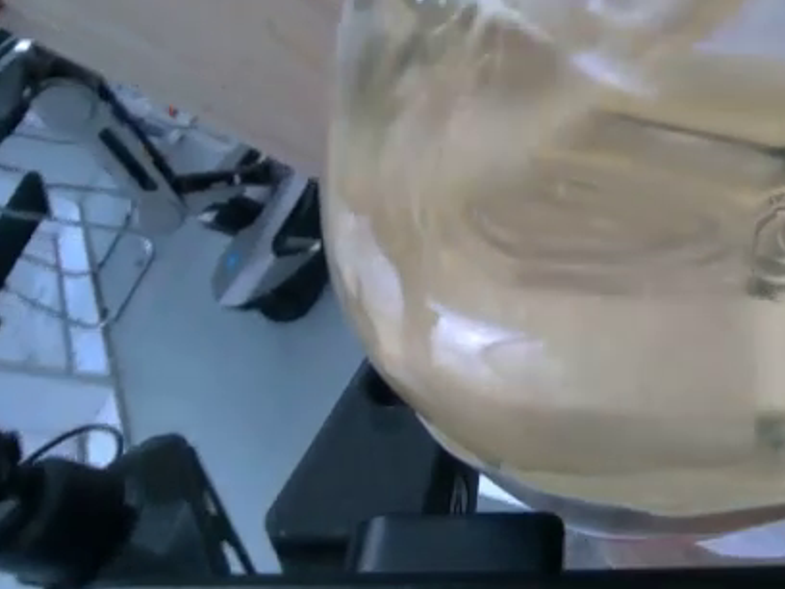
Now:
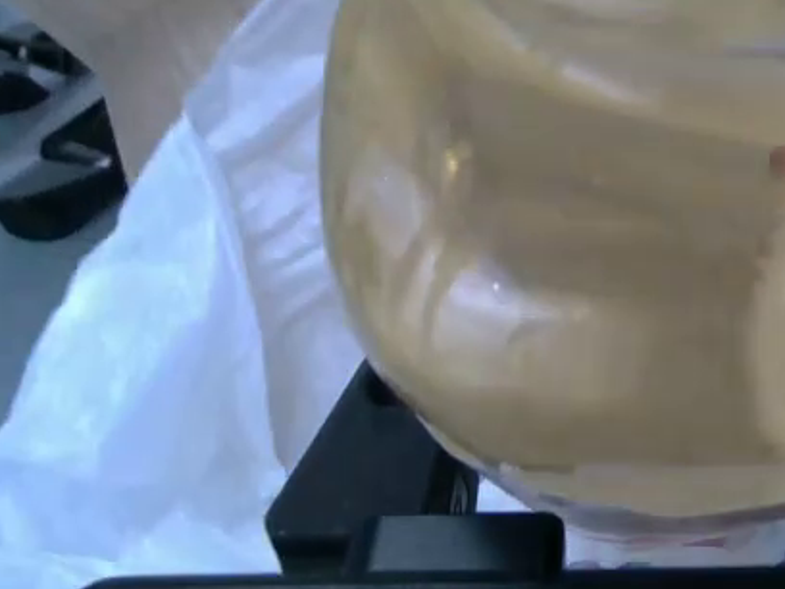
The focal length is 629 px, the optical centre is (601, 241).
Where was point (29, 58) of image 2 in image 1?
[242, 181]
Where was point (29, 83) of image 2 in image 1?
[248, 201]
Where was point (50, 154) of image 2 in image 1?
[281, 251]
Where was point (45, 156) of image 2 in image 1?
[277, 254]
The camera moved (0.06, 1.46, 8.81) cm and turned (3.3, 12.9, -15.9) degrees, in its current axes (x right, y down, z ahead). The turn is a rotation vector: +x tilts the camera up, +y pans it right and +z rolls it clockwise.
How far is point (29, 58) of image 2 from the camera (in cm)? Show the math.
Same point in image 1: (242, 181)
Lens distortion: too large to triangulate
Depth ≈ 126.4 cm
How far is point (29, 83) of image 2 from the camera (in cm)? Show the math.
Same point in image 1: (248, 201)
Lens distortion: too large to triangulate
Depth ≈ 127.2 cm
